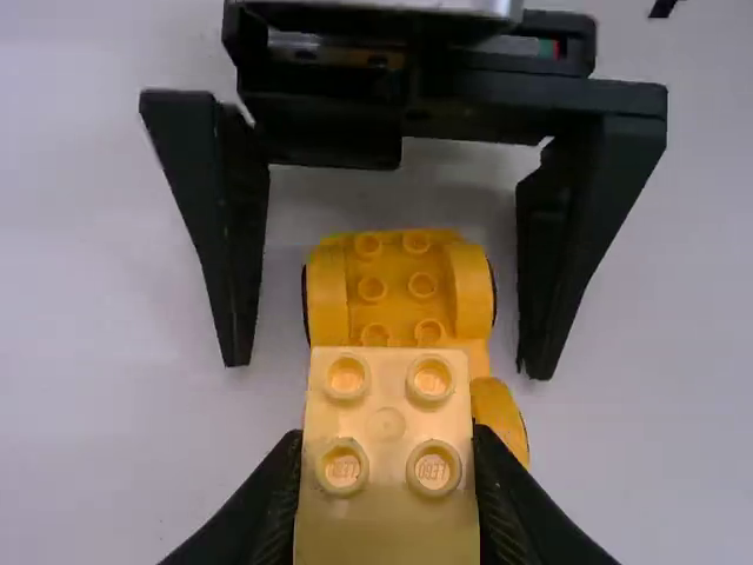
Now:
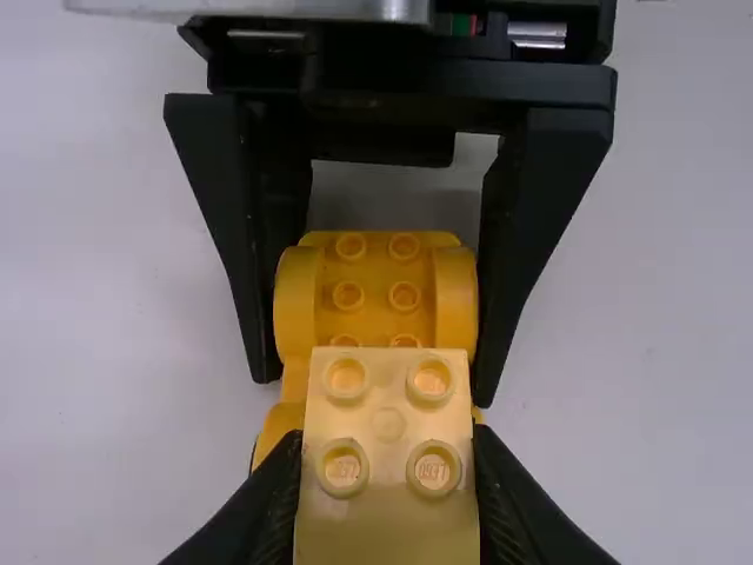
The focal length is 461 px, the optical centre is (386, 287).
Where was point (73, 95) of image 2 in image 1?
[62, 51]
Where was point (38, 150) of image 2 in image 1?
[25, 95]
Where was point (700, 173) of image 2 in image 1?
hidden
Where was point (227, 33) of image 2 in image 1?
moved
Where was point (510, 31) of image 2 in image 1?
moved
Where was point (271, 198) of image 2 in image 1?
moved
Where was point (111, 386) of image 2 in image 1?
[74, 299]
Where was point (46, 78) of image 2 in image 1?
[38, 34]
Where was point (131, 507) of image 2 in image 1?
[82, 400]
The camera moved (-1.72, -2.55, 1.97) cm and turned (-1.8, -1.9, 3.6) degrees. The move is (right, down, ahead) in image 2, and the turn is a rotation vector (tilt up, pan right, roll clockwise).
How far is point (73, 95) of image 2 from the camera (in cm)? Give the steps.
Same point in image 1: (62, 51)
Lens distortion: small
Without the rotation = (62, 51) rotated by (1.8, 1.9, -3.6) degrees = (65, 58)
Parallax in y = 58 − 95 = -37 px
Pixels from centre = 58 − 287 = -229 px
Depth = (focal length × move down − pixels from centre × move ahead) ÷ parallax = (461 × (-2.55) − (-229) × 1.97) ÷ (-37) = (-1175.55 − (-451.13)) ÷ (-37) = -724.42 ÷ (-37) = 19.6 cm
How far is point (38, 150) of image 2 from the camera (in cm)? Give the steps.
Same point in image 1: (25, 95)
Lens distortion: small
Without the rotation = (25, 95) rotated by (1.8, 1.9, -3.6) degrees = (33, 105)
Parallax in y = 105 − 150 = -45 px
Pixels from centre = 105 − 287 = -182 px
Depth = (focal length × move down − pixels from centre × move ahead) ÷ parallax = (461 × (-2.55) − (-182) × 1.97) ÷ (-45) = (-1175.55 − (-358.54)) ÷ (-45) = -817.01 ÷ (-45) = 18.2 cm
